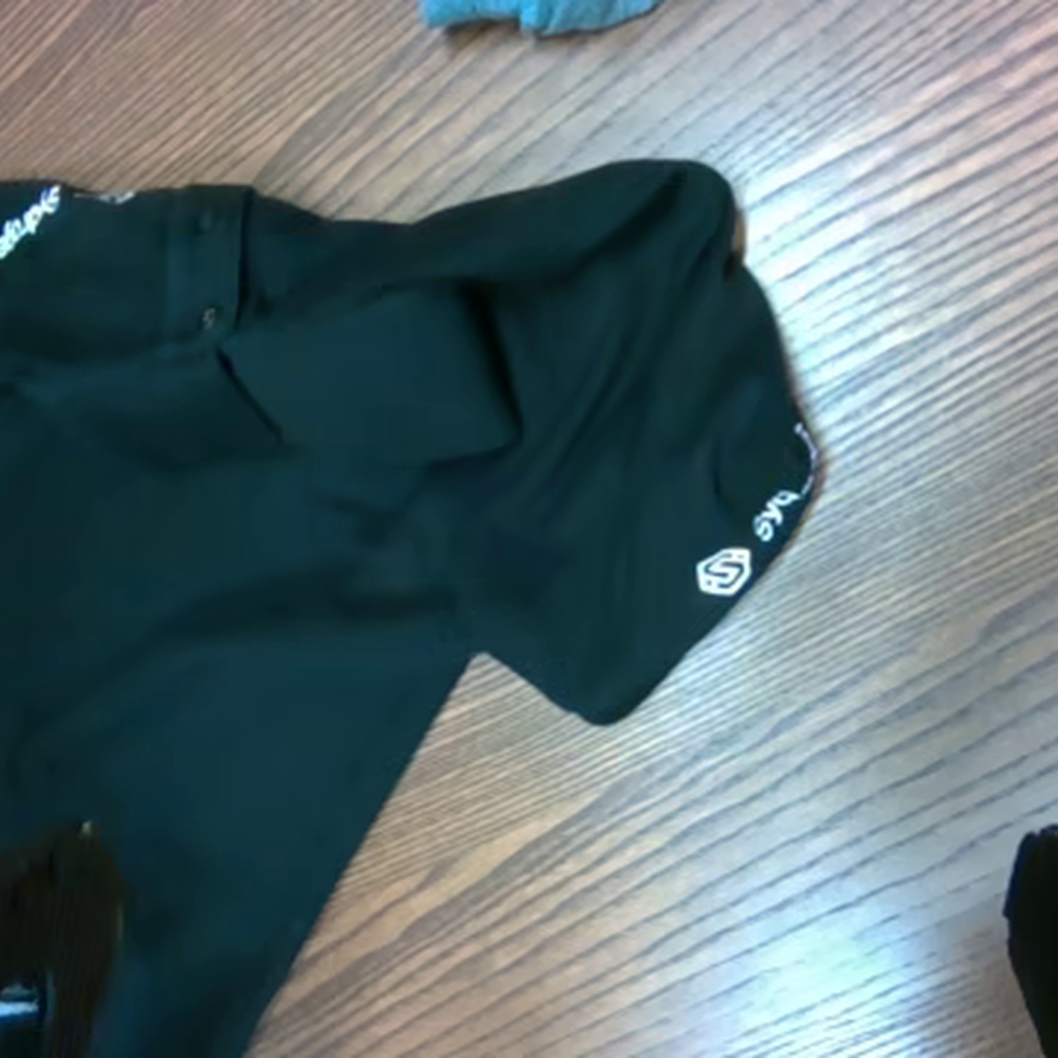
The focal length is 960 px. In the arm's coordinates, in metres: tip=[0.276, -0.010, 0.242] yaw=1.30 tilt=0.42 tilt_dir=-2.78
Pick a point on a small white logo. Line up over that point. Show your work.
Small white logo: pixel (724, 571)
Going straight down, the gripper lands at: (742, 568)
Offset right in the picture ≈ -0.006 m
Offset up in the picture ≈ -0.002 m
Picture right, in the arm's axes = (cos(yaw), sin(yaw)) = (cos(1.30), sin(1.30)) = (0.267, 0.964)
Picture up, in the arm's axes = (-sin(yaw), cos(yaw)) = (-0.964, 0.267)
Move = offset right × picture right + offset up × picture up = -0.006 × (0.267, 0.964) + (-0.002) × (-0.964, 0.267) = (0.000, -0.006) m
Goal = tip + move = (0.276, -0.010) + (0.000, -0.006) = (0.276, -0.016) m
Length of the move = √(0.000² + (-0.006)²) = 0.006 m
Lined up before the move (within 0.02 m)? 0.006 < 0.02, so yes
